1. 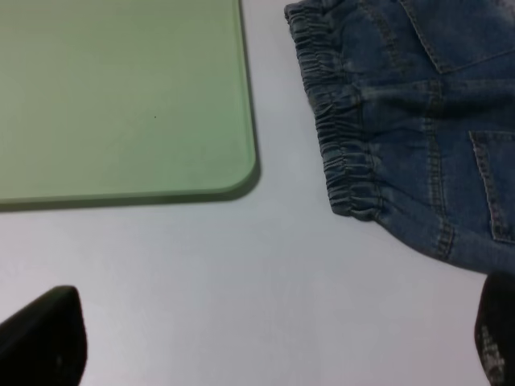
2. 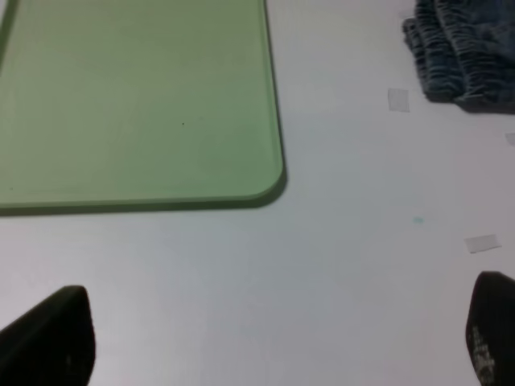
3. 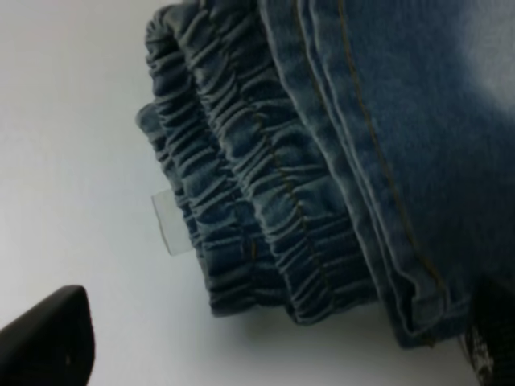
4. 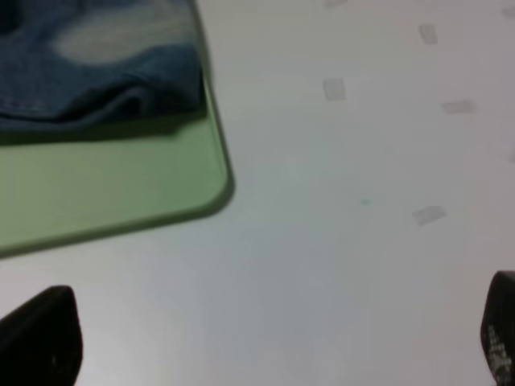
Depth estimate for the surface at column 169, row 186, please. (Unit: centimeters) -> 31.1 cm
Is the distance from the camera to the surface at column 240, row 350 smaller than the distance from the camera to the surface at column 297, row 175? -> Yes
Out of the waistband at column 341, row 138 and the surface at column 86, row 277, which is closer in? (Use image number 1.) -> The surface at column 86, row 277
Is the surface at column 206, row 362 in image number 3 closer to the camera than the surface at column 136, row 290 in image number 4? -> Yes
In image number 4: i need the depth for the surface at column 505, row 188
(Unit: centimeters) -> 30.4 cm
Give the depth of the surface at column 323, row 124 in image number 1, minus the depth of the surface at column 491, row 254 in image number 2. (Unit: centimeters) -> 5.5 cm
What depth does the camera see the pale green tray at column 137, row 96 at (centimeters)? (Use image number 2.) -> 41.8 cm
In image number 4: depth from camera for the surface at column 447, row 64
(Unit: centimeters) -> 35.4 cm
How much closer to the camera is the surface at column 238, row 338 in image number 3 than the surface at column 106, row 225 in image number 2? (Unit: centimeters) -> 18.2 cm
